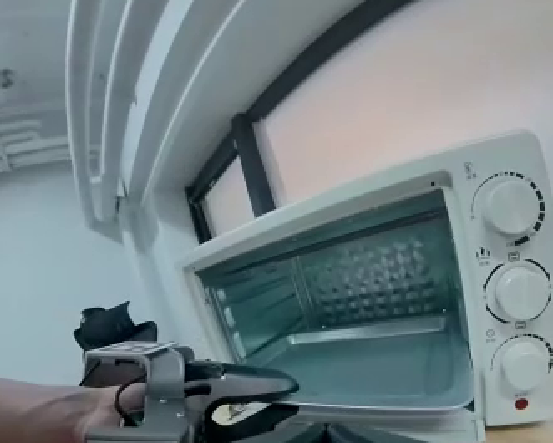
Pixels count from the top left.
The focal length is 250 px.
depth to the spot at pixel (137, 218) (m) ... 2.399
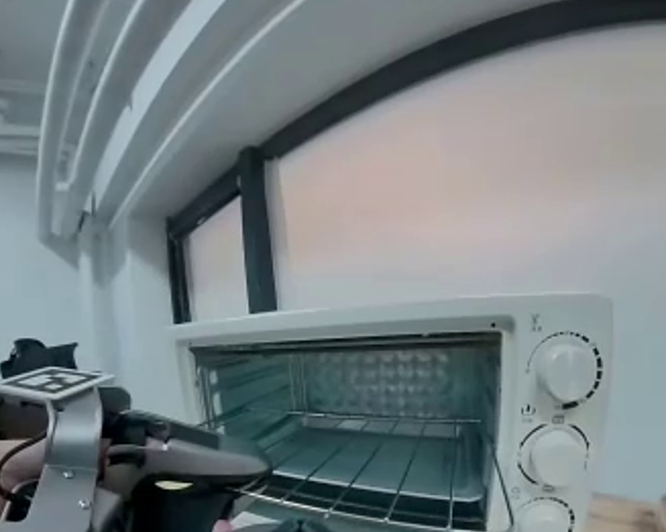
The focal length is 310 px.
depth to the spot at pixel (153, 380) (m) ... 1.592
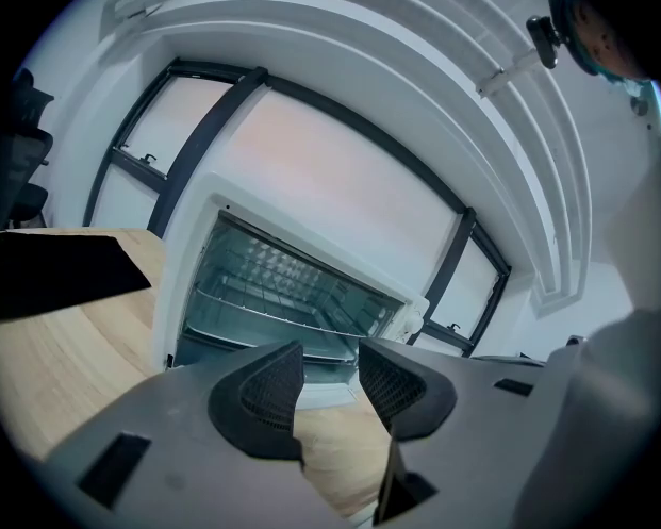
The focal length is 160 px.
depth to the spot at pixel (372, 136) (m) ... 0.776
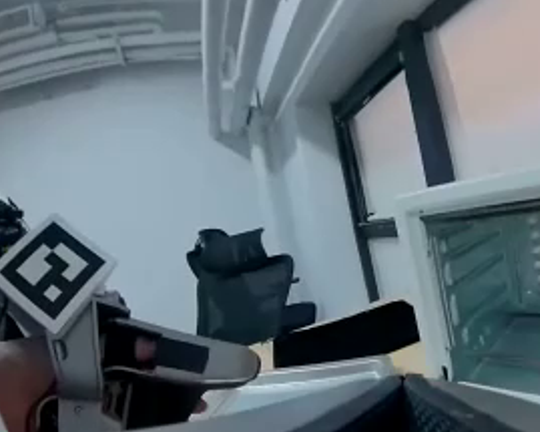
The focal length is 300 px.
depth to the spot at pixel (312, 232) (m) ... 2.001
